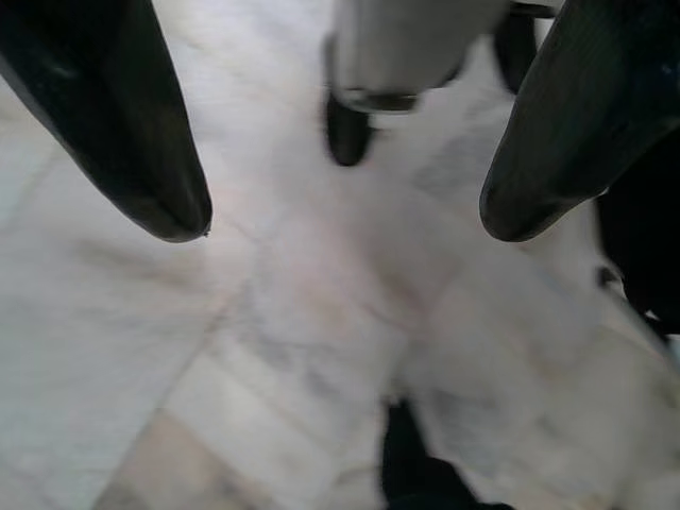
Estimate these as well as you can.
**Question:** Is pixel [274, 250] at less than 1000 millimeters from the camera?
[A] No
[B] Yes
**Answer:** B

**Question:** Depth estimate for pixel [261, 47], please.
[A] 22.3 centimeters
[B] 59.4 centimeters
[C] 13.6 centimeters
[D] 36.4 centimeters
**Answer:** B

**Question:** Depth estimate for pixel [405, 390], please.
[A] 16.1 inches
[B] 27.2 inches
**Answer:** B

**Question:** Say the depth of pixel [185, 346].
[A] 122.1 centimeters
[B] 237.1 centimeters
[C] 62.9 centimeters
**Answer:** C

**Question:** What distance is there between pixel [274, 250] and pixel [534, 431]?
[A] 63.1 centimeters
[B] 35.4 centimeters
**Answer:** A

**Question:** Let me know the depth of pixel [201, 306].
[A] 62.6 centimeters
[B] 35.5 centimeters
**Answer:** A

